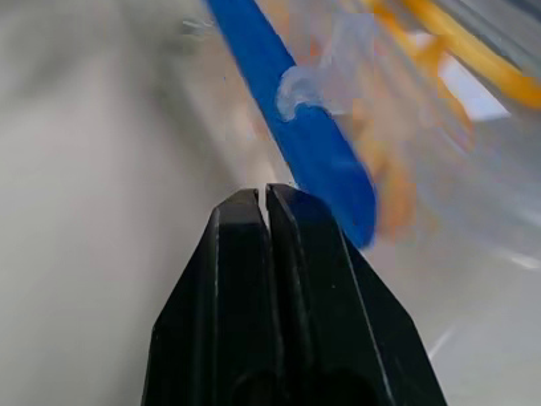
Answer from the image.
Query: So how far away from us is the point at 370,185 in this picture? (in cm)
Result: 10.2 cm
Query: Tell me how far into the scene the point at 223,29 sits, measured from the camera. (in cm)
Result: 13.1 cm
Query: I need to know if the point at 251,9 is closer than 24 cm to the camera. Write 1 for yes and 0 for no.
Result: 1
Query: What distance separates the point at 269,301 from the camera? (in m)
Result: 0.065 m
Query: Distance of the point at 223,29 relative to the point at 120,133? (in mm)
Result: 78 mm
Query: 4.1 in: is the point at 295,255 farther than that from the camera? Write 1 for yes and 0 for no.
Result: 0
